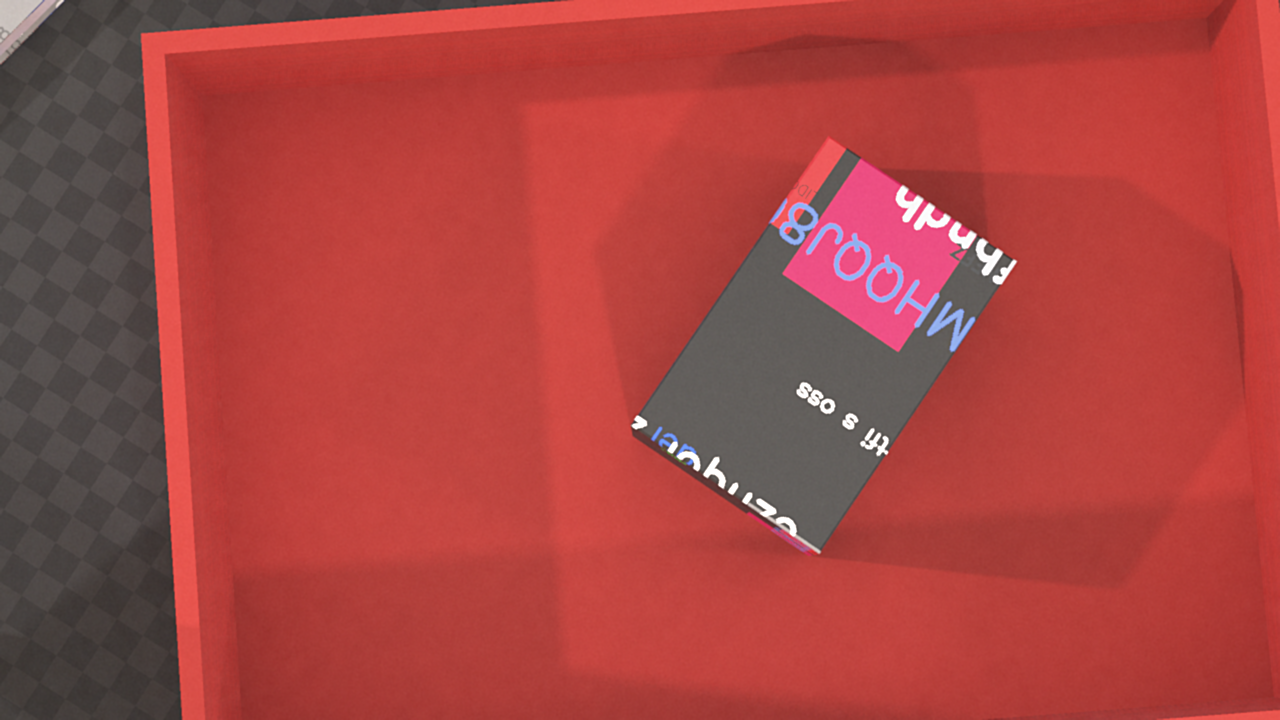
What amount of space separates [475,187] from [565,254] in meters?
0.04

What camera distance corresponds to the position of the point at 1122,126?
91.1 cm

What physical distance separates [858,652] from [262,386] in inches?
9.19

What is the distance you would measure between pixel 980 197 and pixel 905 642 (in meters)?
0.16

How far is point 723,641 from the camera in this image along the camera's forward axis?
89.5cm

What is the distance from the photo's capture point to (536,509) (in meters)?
0.90

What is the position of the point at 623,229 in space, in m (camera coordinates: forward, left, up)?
(0.909, 0.006, 0.047)

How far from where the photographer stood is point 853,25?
881 mm

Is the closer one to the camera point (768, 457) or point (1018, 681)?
point (768, 457)

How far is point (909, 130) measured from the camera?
2.989ft

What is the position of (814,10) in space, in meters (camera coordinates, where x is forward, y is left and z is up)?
(0.853, -0.059, 0.118)

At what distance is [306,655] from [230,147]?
18.5 cm

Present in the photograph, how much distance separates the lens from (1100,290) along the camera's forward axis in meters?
0.91

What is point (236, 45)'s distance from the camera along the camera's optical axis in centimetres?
84.2

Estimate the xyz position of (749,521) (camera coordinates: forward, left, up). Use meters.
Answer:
(0.899, -0.039, -0.058)

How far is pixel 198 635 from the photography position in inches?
32.47

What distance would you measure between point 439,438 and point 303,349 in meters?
0.06

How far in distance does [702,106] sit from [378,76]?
11.7 cm

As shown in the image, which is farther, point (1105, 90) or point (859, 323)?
point (1105, 90)

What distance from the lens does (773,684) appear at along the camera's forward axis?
0.89 m

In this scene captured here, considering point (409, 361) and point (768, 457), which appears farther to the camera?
point (409, 361)
